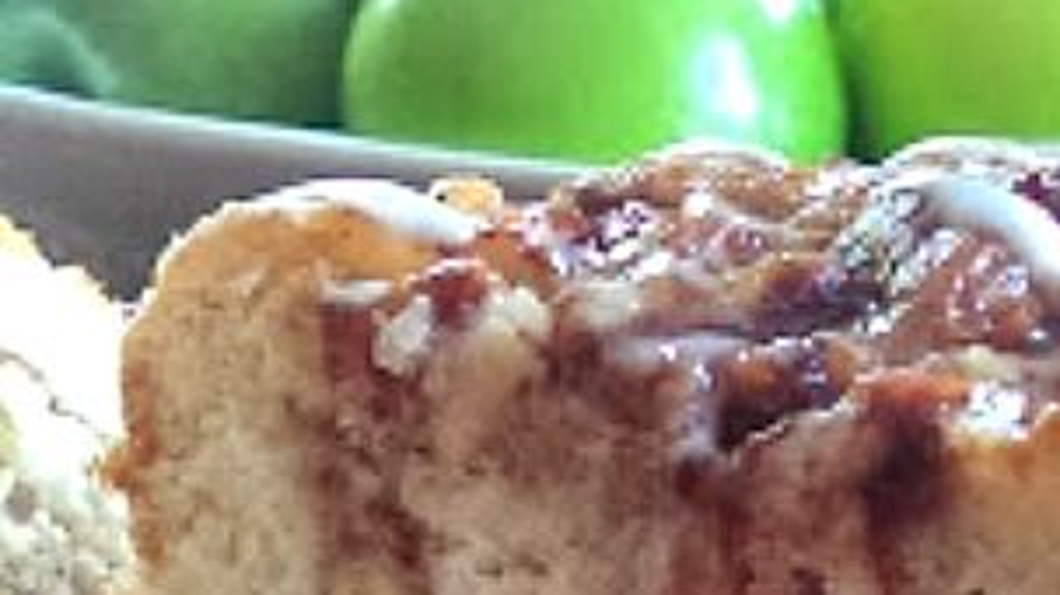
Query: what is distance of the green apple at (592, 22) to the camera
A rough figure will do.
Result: approx. 710 mm
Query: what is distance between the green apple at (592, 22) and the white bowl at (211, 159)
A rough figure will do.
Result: approx. 68 mm
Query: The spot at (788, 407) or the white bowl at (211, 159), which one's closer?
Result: the spot at (788, 407)
